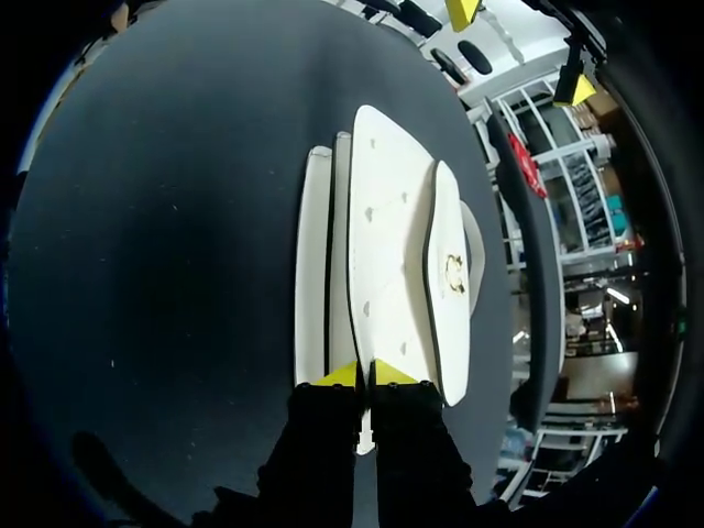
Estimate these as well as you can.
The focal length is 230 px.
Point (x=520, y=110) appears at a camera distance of 236.7 cm.
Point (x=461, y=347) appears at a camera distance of 15.8 cm.
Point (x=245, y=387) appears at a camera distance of 11.4 cm.
